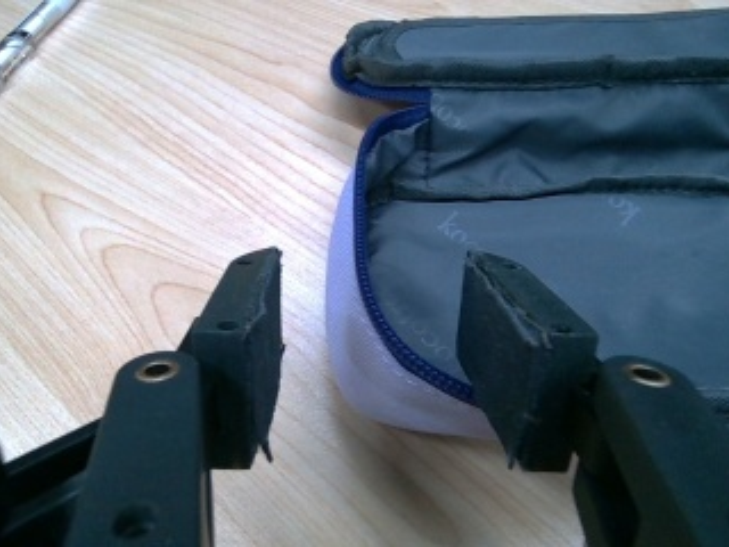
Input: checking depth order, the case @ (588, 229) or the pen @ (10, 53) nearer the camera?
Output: case
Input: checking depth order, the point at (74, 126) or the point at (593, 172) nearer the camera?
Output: point at (593, 172)
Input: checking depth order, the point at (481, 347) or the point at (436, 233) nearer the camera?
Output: point at (481, 347)
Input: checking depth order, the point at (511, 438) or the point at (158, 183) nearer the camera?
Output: point at (511, 438)
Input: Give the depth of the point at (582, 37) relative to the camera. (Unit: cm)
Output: 19.6
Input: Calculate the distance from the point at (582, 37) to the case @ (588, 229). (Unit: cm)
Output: 7.8
